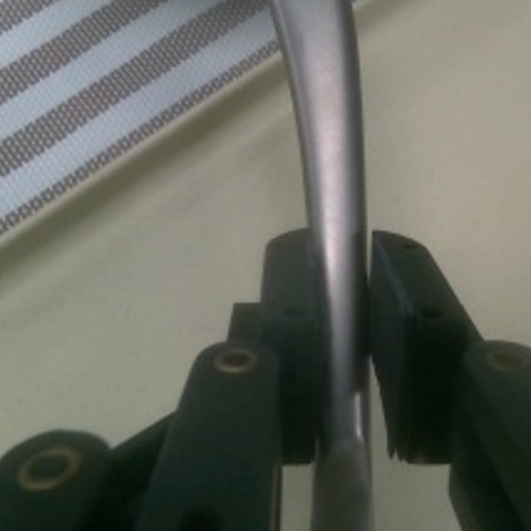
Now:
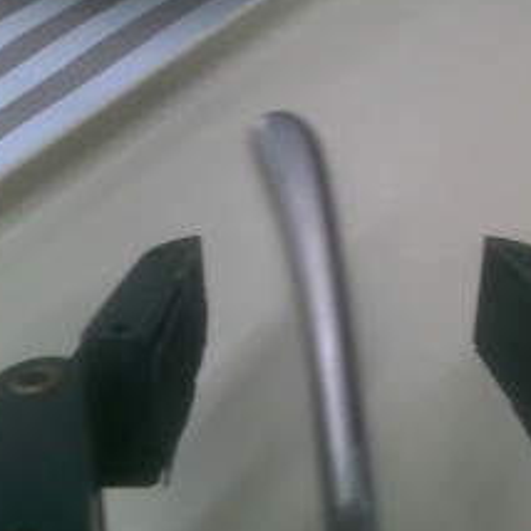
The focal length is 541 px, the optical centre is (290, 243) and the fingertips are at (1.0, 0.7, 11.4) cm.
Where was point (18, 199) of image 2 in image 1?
[107, 201]
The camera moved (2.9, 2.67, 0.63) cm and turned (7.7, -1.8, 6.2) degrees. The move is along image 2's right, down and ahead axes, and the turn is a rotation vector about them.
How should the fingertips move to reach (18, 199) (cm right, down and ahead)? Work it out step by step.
Same point in image 1: (107, 201)
Lens distortion: small
Corrected for the turn = (107, 201) rotated by (-7.7, 1.8, -6.2) degrees = (126, 293)
Shift in x = 126 − 18 = 108 px
Pixels from centre = 126 − 290 = -164 px
Depth = (focal length × move right − pixels from centre × move ahead) ÷ shift = (541 × 2.9 − (-164) × 0.63) ÷ 108 = (1568.9 − (-103.32)) ÷ 108 = 1672.22 ÷ 108 = 15.5 cm
Right of the camera = (x − centre x) × depth ÷ focal length = (18 − 290) × 15.5 ÷ 541 = -7.8 cm
Down from the camera = (y − centre y) × depth ÷ focal length = (199 − 243) × 15.5 ÷ 541 = -1.3 cm
From the fingertips = (right, down, depth) − fingertips = (-7.8, -1.3, 15.5) − (1.0, 0.7, 11.4) = (-8.8, -2.0, 4.1) cm
Between the fingers? no
